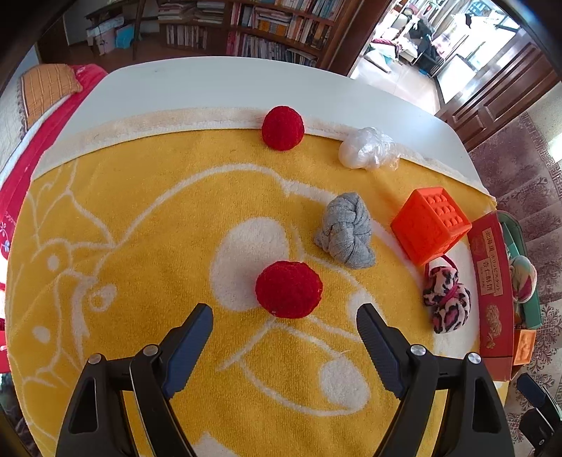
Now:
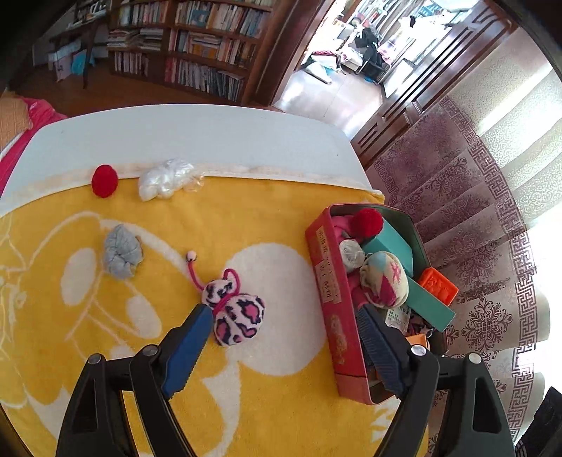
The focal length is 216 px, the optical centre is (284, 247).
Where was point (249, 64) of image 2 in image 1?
[323, 45]
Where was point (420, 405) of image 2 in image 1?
on the gripper
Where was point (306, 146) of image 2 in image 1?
[442, 143]
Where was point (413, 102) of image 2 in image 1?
[485, 107]
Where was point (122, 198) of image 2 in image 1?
[306, 157]
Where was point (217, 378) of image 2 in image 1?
hidden
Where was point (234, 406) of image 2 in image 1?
hidden
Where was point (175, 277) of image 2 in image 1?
[396, 265]
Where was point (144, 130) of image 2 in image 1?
[293, 85]
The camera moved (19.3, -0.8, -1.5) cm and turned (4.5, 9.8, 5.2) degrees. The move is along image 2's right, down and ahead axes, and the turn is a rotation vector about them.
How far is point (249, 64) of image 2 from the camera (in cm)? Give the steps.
Match in image 1: (323, 45)
Lens distortion: too large to triangulate
Depth ~ 101.0 cm
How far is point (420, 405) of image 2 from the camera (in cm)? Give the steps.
Match in image 1: it moves with the camera, so can't triangulate
Depth ~ 4.2 cm
